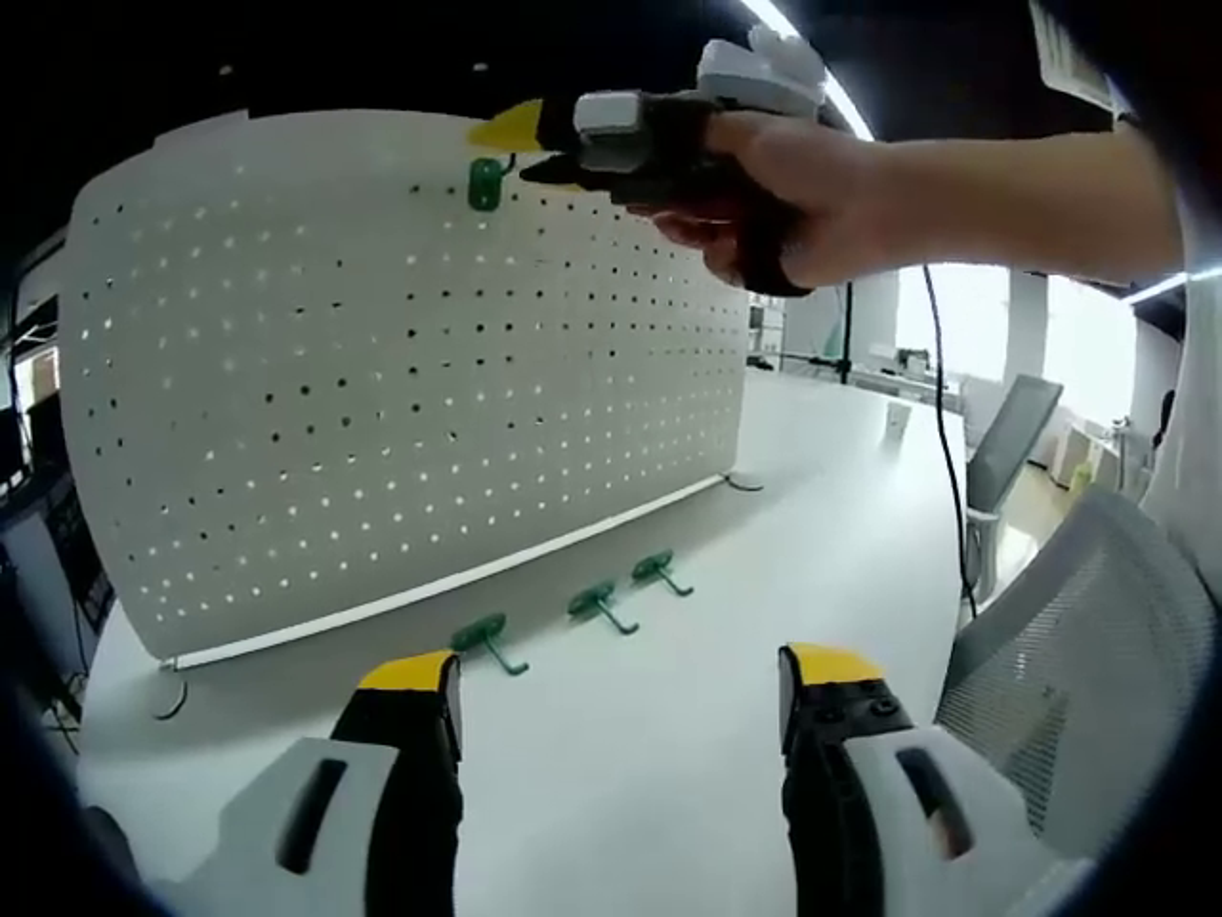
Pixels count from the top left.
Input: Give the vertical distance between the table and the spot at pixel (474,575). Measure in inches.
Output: It's 0.0 in up.
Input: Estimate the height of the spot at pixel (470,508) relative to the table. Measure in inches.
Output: Its height is 2.6 in.
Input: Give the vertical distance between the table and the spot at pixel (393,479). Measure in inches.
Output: It's 4.2 in up.
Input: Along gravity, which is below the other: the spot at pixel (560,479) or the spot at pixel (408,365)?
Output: It's the spot at pixel (560,479).
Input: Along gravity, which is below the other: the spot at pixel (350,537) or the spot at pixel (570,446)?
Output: The spot at pixel (350,537) is lower.
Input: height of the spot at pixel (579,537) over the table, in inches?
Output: It's 0.0 in up.
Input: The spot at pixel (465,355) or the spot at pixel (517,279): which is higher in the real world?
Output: The spot at pixel (517,279) is higher.
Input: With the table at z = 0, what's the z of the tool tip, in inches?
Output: I'd estimate 4.8 in.
